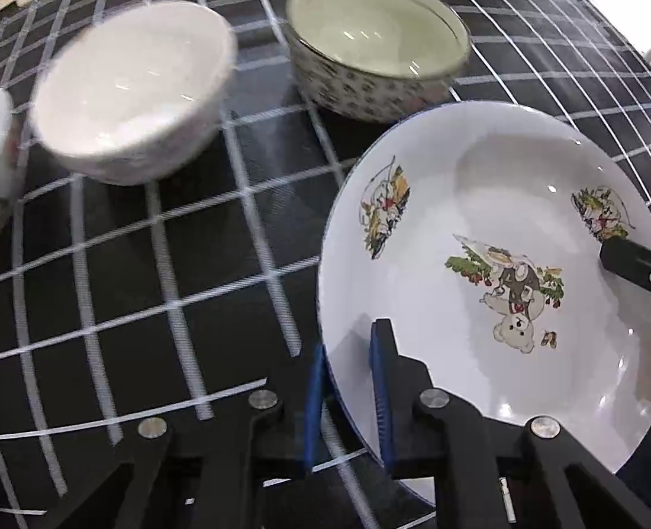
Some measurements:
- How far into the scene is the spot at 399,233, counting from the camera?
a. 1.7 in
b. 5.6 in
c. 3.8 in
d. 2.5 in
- b
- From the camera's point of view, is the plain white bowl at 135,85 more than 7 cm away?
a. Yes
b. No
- a
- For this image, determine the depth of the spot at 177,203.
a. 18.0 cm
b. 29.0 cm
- a
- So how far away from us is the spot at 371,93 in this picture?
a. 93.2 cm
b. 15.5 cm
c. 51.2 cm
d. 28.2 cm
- b
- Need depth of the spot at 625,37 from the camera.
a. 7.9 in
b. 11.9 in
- b
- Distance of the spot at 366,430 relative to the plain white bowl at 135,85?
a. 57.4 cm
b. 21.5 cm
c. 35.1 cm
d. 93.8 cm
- b
